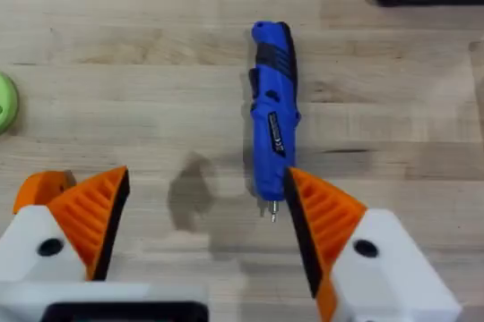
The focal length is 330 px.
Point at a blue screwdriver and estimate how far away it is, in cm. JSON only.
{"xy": [274, 112], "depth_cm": 35.7}
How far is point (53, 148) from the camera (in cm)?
40.3
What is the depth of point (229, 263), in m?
0.390
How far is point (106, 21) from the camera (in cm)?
41.0
